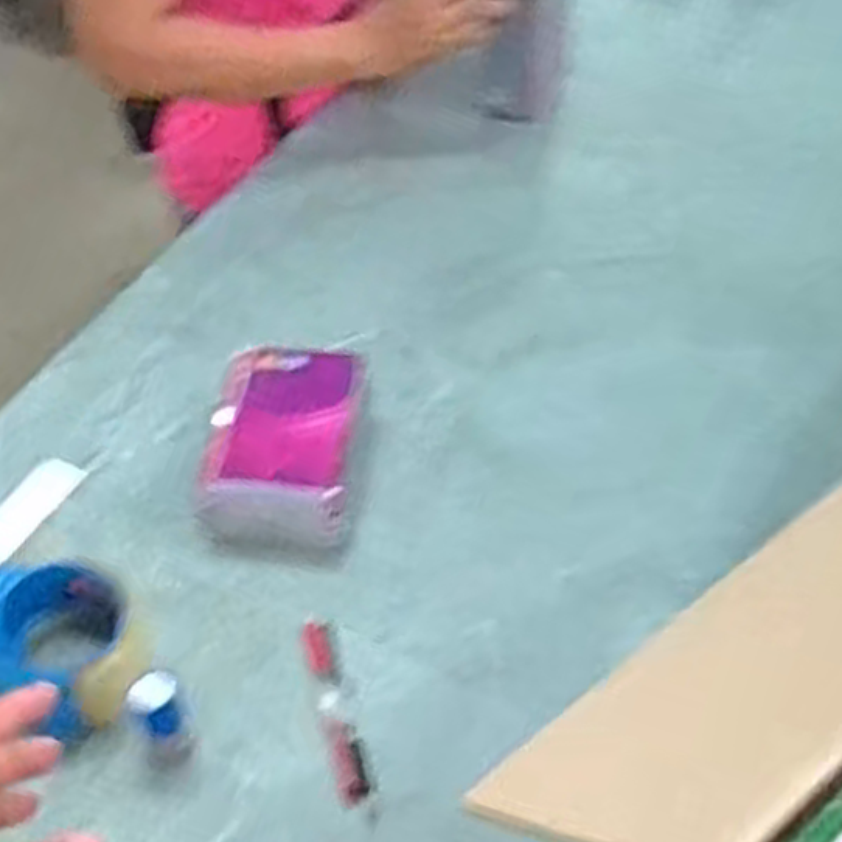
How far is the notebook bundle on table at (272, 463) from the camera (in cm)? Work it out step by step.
Endpoints: (283, 347), (284, 550)
True span ≈ 14.0 cm
Apparent span = √((284 − 283)² + (550 − 347)²) = 203 px
Focal length ≈ 1170 px
Distance = focal length × true span / apparent span = 1170 × 14.0 / 203 = 80.7 cm
